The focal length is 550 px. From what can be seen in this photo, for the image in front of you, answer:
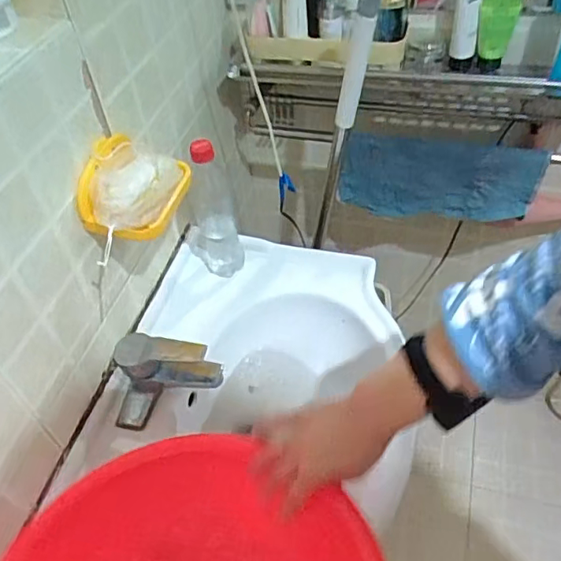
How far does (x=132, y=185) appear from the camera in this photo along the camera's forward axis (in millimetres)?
634

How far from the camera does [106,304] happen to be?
2.335 ft

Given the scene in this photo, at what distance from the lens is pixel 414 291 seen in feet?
4.249

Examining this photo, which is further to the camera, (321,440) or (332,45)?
(332,45)

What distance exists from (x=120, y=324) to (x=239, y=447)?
258mm

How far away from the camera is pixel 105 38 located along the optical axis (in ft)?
2.047

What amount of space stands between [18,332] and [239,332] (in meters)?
0.361

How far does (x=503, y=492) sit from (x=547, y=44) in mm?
965

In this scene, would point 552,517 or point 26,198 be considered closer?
point 26,198

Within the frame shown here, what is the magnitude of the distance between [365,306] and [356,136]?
0.951 ft

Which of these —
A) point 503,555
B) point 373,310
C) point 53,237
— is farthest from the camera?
point 503,555

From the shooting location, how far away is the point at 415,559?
1.195 metres

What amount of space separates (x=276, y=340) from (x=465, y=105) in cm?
52.1

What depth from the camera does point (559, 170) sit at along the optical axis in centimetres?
94.1

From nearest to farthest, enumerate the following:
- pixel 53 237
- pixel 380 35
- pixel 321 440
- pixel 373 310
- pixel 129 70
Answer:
pixel 321 440 → pixel 53 237 → pixel 129 70 → pixel 373 310 → pixel 380 35

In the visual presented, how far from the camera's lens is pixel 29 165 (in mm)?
542

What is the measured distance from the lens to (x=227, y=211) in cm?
79.5

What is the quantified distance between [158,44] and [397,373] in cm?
55.6

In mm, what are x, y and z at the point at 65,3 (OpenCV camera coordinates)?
(-222, -286, 563)

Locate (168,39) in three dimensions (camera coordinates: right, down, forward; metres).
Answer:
(-0.157, -0.336, 0.761)

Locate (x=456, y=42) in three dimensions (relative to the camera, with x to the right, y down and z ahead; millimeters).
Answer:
(266, -358, 823)

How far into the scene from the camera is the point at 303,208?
1.279 meters

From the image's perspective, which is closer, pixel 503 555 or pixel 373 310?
pixel 373 310
